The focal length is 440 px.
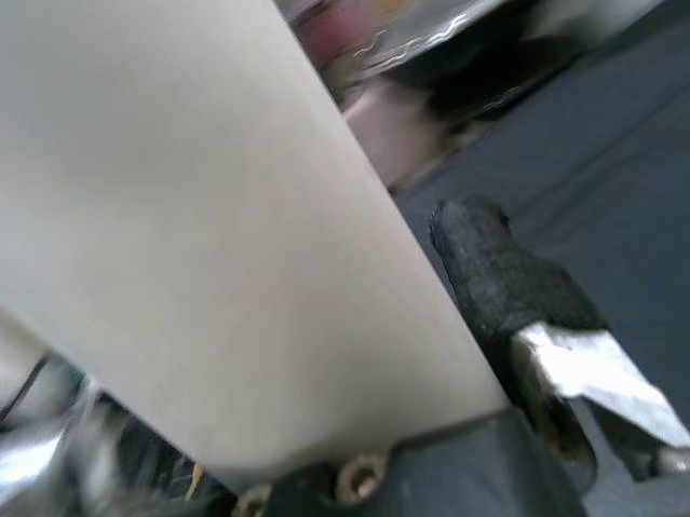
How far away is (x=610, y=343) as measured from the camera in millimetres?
71

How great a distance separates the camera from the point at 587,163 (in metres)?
0.443

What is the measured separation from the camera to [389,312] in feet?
0.215

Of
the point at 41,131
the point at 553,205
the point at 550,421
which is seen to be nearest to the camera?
the point at 41,131

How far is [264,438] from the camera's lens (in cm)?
7.0

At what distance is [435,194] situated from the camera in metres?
0.443

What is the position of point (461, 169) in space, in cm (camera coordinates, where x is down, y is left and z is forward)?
(-9.7, -12.8, 47.9)

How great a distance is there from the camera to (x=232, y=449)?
7.1 cm

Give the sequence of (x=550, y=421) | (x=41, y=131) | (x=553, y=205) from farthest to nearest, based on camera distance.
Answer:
(x=553, y=205), (x=550, y=421), (x=41, y=131)

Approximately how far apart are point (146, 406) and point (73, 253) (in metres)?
0.026

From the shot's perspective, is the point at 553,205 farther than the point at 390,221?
Yes

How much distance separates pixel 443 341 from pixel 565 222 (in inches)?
13.71

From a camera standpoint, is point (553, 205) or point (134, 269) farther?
point (553, 205)

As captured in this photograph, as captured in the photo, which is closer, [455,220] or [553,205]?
[455,220]

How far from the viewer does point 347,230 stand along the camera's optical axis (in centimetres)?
6.1

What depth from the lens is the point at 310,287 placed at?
0.062 meters

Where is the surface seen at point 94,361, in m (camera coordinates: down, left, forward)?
(0.015, 0.036, 0.063)

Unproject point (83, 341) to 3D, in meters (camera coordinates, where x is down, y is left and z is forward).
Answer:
(0.012, 0.037, 0.062)

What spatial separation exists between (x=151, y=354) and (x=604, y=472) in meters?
0.066

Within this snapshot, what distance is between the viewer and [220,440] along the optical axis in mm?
70

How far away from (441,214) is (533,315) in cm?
3.1

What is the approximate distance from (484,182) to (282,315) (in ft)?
1.381

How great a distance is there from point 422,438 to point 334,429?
1.7 centimetres
